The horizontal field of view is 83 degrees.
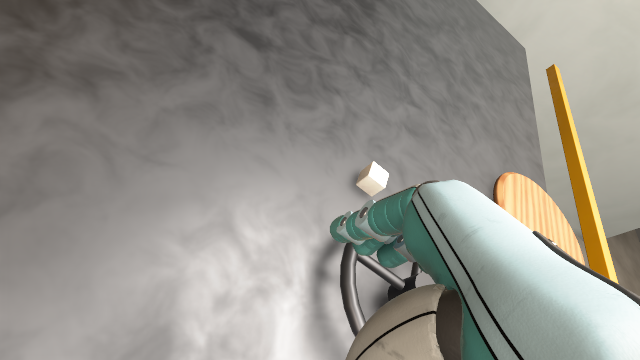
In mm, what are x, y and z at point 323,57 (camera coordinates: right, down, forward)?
(6, -204, 608)

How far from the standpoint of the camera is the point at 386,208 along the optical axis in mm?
160

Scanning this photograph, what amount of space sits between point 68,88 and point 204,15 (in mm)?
220

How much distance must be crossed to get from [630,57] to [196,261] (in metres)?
2.68

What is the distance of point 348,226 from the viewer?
0.20 meters

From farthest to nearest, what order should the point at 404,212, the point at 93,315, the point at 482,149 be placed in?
the point at 482,149 → the point at 93,315 → the point at 404,212

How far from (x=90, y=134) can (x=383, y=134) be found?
0.41 meters

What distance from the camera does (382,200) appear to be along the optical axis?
0.557 ft

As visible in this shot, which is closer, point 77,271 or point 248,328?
point 77,271

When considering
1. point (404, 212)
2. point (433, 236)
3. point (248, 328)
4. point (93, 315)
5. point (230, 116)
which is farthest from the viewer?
point (230, 116)

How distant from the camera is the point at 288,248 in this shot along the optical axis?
394 mm

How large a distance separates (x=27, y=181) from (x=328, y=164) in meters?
0.32

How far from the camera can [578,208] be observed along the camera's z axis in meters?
0.91

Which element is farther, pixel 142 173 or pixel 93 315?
pixel 142 173

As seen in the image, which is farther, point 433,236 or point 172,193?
point 172,193

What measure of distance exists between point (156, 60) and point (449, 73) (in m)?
0.68

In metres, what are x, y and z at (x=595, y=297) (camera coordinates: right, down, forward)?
(0.053, 0.023, 0.070)

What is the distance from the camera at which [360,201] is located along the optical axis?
1.611 ft

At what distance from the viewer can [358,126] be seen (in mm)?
570

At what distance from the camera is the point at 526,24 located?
7.000ft

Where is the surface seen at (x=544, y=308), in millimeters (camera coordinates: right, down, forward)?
(44, 25, 71)

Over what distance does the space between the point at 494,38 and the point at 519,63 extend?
0.413ft

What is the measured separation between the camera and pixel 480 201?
116 mm
